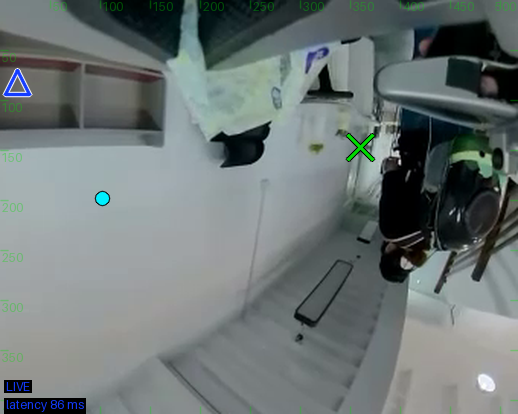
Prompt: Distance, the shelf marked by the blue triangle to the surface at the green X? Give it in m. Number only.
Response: 5.185

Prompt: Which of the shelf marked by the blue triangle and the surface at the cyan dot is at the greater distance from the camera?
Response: surface at the cyan dot

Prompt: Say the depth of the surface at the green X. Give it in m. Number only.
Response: 4.663

